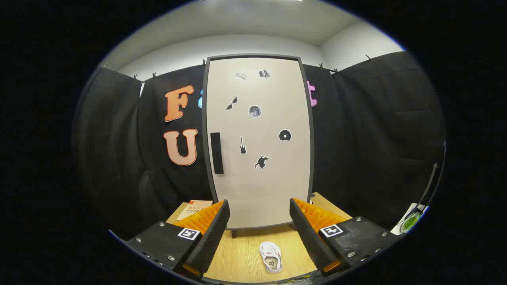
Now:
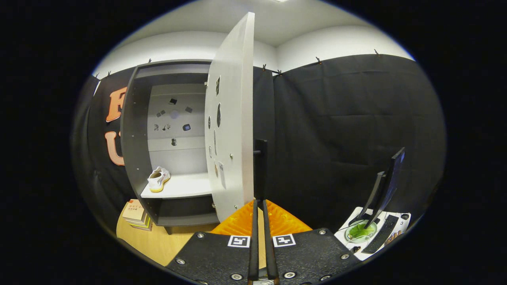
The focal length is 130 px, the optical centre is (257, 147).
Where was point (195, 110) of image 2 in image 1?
hidden
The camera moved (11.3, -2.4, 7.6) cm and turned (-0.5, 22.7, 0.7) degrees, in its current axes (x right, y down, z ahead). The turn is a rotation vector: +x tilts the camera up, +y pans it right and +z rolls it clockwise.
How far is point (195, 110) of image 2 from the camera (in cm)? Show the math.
Same point in image 1: hidden, so can't triangulate
Depth ≈ 68.1 cm
